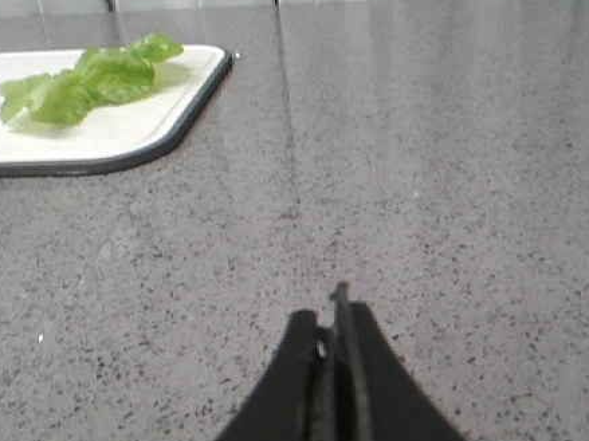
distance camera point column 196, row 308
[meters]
0.266 m
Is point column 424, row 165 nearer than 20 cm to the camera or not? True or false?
false
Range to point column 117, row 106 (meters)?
0.463 m
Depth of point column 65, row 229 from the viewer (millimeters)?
330 mm
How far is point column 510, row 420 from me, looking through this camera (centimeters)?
20.5 cm
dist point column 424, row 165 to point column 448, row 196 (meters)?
0.037 m
